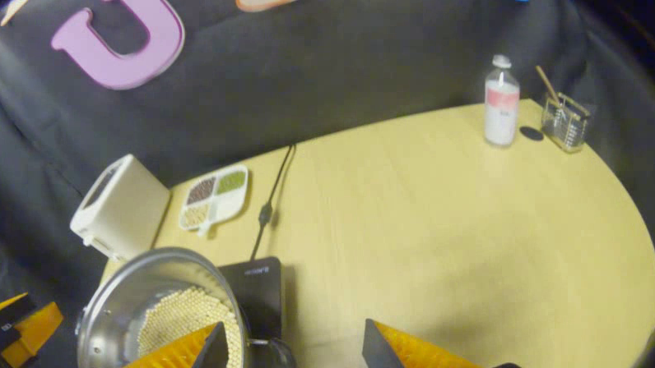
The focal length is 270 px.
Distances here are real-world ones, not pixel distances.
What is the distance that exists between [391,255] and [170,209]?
0.490 meters

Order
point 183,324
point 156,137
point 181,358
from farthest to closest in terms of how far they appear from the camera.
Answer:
point 156,137 > point 183,324 > point 181,358

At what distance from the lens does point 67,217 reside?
40.2 cm

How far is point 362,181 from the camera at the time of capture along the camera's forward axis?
439mm

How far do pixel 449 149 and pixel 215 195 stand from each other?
1.495 ft

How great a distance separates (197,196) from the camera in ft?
1.645

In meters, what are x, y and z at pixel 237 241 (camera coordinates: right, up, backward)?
(-0.148, -0.107, -0.404)

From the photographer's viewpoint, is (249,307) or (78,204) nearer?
(249,307)

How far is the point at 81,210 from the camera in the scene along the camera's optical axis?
34.5 centimetres

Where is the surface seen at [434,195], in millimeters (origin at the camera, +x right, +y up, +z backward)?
(161, -15, -374)

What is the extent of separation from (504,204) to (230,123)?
51.5 centimetres

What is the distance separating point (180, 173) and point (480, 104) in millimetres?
735

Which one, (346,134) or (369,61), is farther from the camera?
(346,134)

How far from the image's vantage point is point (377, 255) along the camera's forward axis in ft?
1.072

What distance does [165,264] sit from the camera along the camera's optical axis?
234mm

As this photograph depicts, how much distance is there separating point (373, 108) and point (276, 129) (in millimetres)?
208

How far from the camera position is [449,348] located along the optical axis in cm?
20.7

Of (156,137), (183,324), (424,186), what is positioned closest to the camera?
(183,324)

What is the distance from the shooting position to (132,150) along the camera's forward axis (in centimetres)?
45.7

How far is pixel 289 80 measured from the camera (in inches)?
17.92

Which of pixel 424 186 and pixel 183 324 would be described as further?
pixel 424 186

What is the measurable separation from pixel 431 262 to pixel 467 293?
0.216 ft

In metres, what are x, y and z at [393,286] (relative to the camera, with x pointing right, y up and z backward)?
(0.083, -0.135, -0.286)
